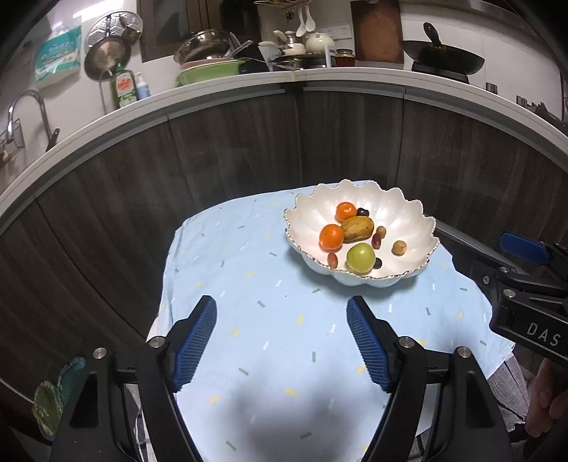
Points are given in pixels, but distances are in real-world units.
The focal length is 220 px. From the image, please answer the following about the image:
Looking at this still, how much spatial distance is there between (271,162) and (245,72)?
65.5 centimetres

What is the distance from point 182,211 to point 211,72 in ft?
1.931

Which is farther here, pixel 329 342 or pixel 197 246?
pixel 197 246

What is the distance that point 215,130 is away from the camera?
522 mm

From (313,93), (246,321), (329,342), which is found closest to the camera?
(329,342)

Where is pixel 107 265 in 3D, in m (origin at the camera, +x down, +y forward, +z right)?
(0.065, 0.452, -0.474)

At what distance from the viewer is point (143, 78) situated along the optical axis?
61.2 cm

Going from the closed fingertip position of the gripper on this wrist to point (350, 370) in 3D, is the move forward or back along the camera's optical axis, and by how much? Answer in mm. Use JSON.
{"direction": "forward", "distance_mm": 102}

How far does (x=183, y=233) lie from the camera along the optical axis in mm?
483

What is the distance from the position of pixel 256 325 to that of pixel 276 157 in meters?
0.585

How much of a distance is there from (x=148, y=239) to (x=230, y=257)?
0.954ft

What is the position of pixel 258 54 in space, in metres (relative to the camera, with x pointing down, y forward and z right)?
(-0.982, 0.833, -0.119)

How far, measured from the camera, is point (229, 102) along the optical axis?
50.6cm

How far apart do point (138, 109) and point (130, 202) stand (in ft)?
0.753

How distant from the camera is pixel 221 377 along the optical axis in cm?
24.0

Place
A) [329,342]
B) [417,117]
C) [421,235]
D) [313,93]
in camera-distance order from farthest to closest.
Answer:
1. [313,93]
2. [417,117]
3. [421,235]
4. [329,342]

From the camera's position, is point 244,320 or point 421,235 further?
point 421,235

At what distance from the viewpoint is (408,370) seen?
0.057 m

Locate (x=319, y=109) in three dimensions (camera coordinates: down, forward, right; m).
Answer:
(-0.426, 0.605, 0.123)

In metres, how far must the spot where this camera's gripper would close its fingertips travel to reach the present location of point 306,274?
0.243

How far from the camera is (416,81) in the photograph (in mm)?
326

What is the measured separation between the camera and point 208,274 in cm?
38.4

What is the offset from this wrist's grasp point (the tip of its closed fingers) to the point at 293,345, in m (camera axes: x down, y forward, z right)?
(0.106, 0.142, 0.016)

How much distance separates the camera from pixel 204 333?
0.092 meters

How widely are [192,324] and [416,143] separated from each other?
59.9 centimetres

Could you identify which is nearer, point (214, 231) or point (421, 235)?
point (421, 235)

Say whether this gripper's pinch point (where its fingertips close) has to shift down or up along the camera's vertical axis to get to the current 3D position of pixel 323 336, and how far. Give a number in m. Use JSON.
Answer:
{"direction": "down", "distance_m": 0.096}
